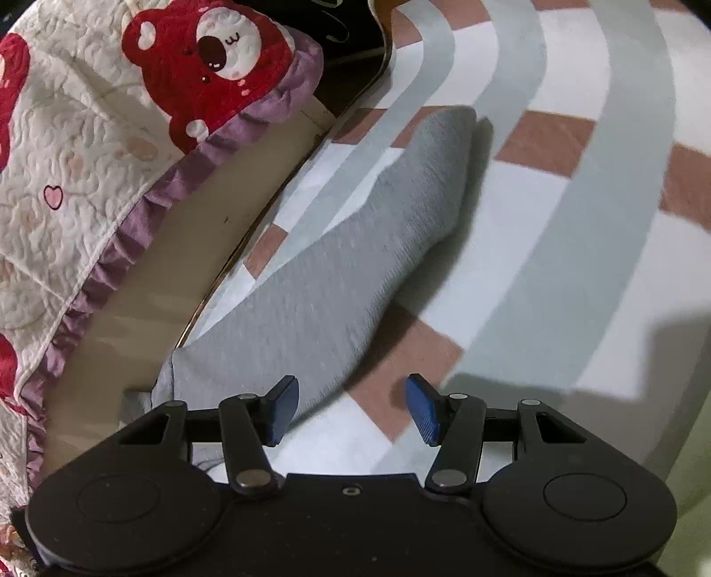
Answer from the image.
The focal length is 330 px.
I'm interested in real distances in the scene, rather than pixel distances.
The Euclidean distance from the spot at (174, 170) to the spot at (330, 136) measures 22 centimetres.
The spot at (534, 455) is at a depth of 6 centimetres.
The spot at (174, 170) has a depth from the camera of 34 centimetres.
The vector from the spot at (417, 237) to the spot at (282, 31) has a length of 33 centimetres.
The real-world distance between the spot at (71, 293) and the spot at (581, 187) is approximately 57 centimetres.
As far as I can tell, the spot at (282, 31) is 29 centimetres from the camera.
